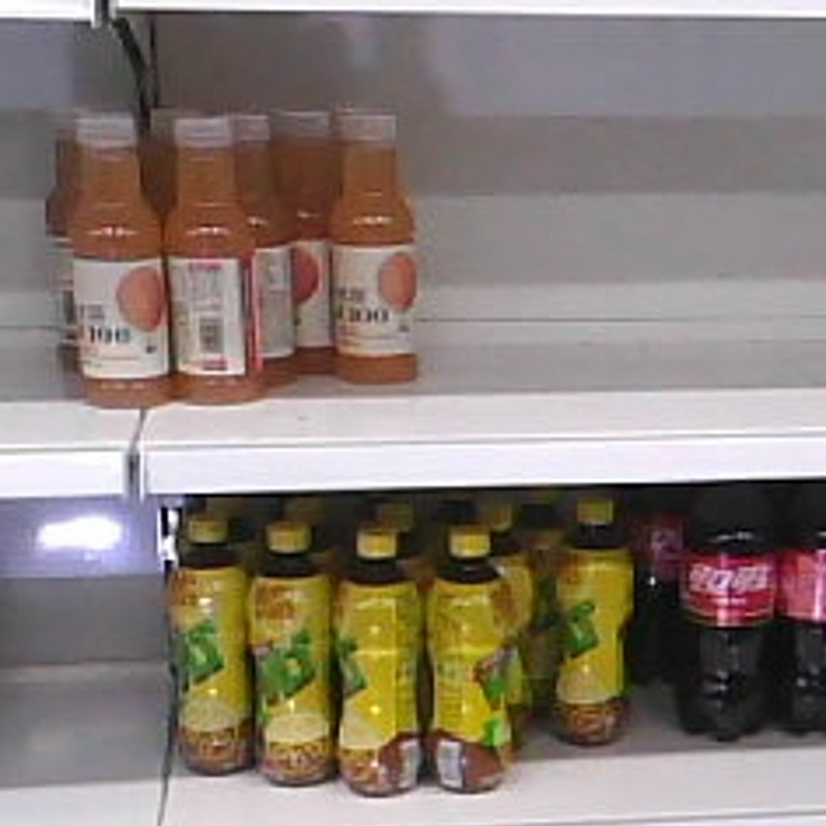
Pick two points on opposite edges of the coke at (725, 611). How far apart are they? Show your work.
Physical size: about 7.2 cm
Opposite edges: (685, 608), (773, 615)
Size in the image = sqrt((773 - 685)^2 + (615 - 608)^2) = 88 px
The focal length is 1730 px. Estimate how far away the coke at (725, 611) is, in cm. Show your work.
Distance from the camera = focal length * physical size / size in the image = 1730 * 7.2 / 88 = 141.5 cm
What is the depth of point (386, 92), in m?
1.419
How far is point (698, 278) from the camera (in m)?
1.509
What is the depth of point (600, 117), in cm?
144.8
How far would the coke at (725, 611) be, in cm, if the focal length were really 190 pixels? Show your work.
Distance from the camera = focal length * physical size / size in the image = 190 * 7.2 / 88 = 15.5 cm
